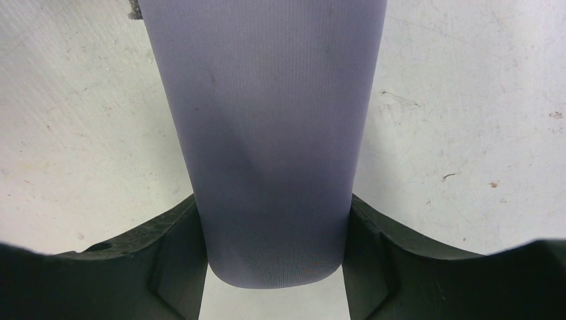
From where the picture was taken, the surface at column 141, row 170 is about 15.6 centimetres away.
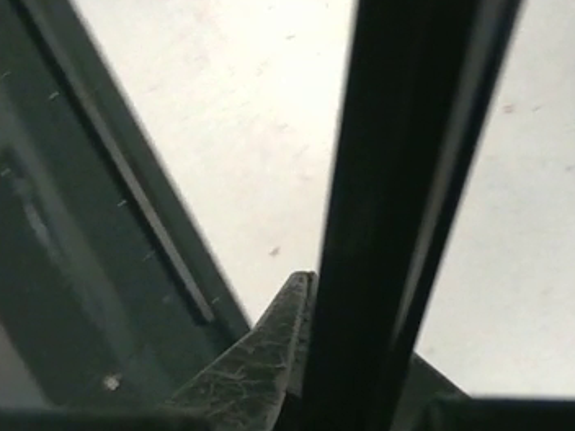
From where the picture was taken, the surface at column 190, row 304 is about 45.0 centimetres away.
